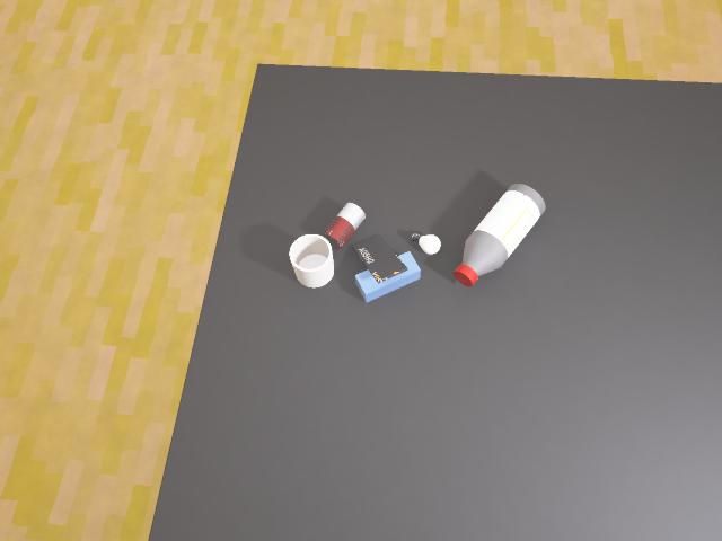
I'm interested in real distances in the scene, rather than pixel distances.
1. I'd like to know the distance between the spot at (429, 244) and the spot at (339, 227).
about 126 mm
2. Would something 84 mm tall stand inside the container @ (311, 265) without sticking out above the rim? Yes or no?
no
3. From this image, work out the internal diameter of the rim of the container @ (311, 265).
about 50 mm
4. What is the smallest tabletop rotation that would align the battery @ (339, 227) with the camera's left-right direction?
about 56°
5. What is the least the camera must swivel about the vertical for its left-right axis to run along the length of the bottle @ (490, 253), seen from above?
about 52°
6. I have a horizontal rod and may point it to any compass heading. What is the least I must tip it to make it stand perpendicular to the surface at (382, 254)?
about 63°
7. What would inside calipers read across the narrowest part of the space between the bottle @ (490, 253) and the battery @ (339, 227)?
about 147 mm
